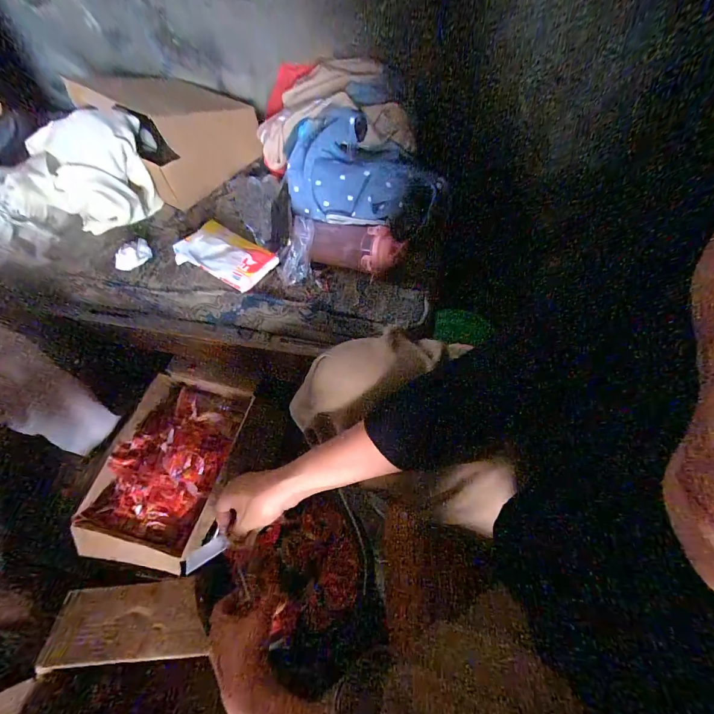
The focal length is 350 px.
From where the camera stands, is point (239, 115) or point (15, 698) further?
point (239, 115)

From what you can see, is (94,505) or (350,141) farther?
(94,505)

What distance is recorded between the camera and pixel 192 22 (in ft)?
2.116

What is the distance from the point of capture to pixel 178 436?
2.319 feet

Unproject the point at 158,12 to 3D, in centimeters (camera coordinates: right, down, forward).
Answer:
(-37.2, -64.5, 65.1)

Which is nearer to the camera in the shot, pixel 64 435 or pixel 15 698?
pixel 15 698

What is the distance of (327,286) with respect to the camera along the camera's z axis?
24.72 inches

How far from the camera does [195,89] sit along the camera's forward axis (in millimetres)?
783

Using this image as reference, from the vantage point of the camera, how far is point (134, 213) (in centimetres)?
65.6

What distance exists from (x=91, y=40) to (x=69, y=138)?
321 mm

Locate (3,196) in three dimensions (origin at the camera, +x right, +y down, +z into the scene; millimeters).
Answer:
(-597, -271, 588)

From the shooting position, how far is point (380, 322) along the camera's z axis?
601mm

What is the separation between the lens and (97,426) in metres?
0.724

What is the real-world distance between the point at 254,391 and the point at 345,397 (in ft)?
1.317

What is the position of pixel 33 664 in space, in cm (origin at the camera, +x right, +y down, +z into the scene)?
(-52.7, 50.1, 56.6)

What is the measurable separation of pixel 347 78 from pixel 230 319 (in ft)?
1.570

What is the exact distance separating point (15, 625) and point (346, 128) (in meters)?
0.988

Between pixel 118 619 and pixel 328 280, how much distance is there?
698mm

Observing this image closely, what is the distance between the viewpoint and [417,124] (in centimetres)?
60.0

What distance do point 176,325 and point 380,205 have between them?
432 mm

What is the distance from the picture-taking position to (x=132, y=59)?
75.6 centimetres
